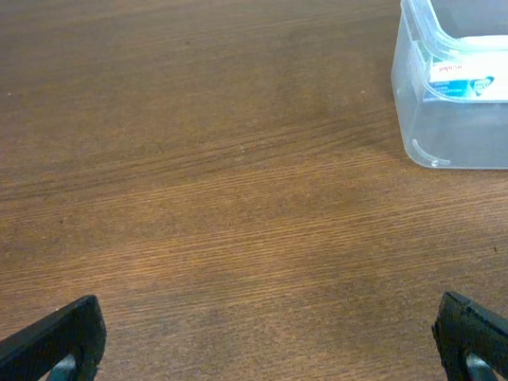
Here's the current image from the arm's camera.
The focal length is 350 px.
- Robot: what's my move to the container seen at (501, 68) in my own frame, on all axes?
- Right by 6.4 in, then up by 1.7 in, then forward by 7.4 in.
